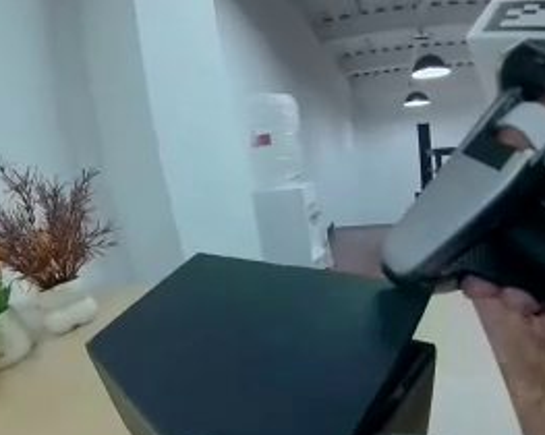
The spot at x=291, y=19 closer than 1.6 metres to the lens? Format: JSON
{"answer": false}
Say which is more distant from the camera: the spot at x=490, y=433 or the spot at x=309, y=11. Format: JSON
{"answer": "spot at x=309, y=11"}
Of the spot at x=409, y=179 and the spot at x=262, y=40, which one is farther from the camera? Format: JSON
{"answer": "spot at x=409, y=179"}
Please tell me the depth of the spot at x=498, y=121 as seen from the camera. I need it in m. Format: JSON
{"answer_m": 0.12}
